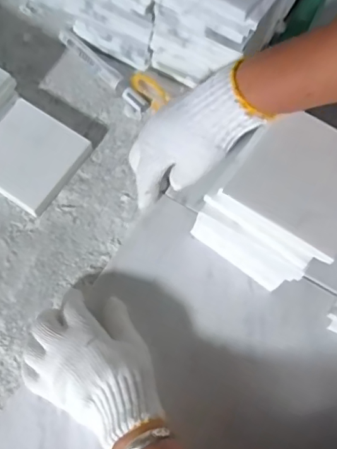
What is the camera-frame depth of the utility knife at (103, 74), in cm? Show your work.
Edges: (60, 31), (147, 110)
Actual size parallel to the image plane ≈ 13.7 cm
Size in pixels = √((147 - 60)² + (110 - 31)²) = 118 px
Focal length ≈ 490 px
Depth = focal length × actual size / size in pixels = 490 × 13.7 / 118 = 56.9 cm
